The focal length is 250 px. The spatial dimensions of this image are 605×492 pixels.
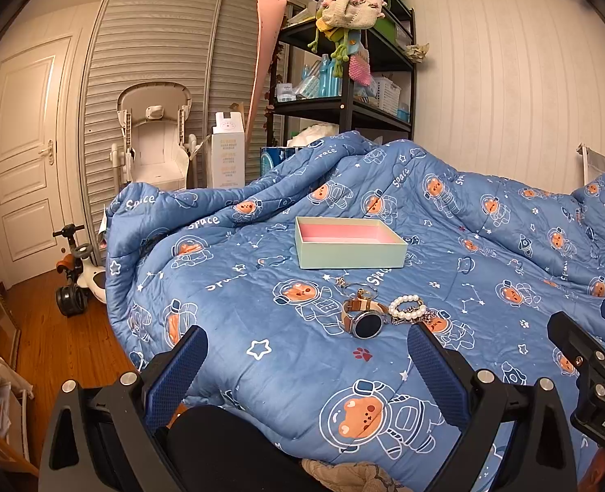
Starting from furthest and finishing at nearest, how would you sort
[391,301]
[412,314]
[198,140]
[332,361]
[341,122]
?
[198,140] → [341,122] → [391,301] → [412,314] → [332,361]

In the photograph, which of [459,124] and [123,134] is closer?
[123,134]

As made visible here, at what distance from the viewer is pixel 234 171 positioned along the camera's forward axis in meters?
0.819

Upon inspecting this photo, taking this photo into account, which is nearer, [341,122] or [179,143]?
[341,122]

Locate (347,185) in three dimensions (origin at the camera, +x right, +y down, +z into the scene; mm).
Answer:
(116, -155, 625)

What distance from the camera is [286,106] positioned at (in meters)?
1.084

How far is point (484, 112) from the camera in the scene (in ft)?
3.376

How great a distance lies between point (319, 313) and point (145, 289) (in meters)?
0.300

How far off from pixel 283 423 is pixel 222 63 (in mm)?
2001

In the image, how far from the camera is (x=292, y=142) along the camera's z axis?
1028 millimetres

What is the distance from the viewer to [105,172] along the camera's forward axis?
3.570 feet

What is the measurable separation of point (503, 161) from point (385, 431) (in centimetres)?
155.2

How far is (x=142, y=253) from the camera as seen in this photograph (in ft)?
1.438

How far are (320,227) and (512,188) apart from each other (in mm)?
673

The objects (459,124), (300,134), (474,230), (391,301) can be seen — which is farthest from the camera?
(459,124)

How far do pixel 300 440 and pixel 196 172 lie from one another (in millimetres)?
1507

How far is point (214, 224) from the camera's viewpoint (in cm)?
53.0

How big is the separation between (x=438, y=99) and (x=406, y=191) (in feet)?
3.687

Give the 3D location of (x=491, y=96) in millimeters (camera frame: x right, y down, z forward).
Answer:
(1107, -901, 952)

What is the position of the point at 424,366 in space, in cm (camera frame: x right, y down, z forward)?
(5.1, 5.0, 8.7)

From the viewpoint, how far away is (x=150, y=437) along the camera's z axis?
4.1cm

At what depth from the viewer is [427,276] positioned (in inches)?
16.77

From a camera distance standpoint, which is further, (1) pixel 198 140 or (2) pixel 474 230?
(1) pixel 198 140
